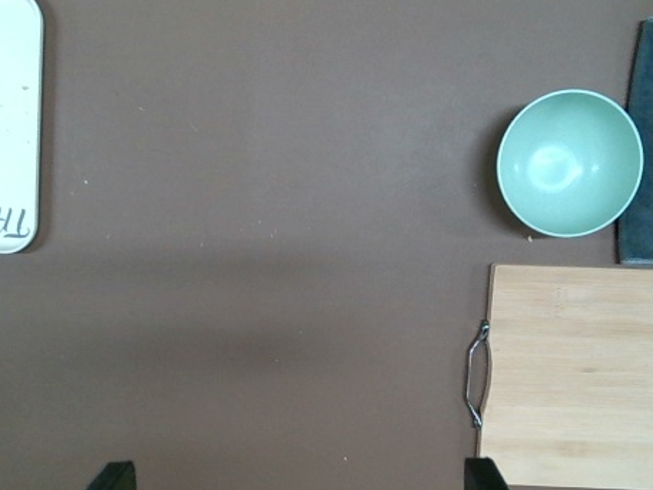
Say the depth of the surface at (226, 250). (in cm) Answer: 57.6 cm
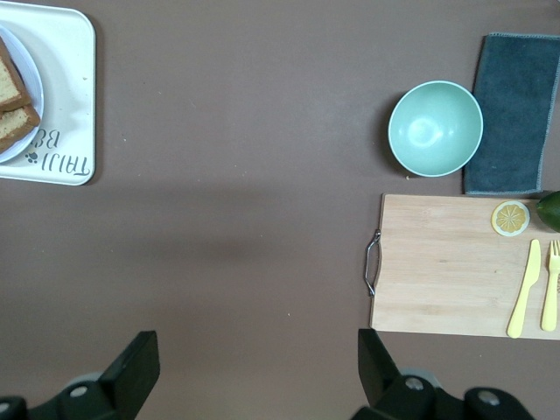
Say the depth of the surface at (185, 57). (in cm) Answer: 51.9 cm
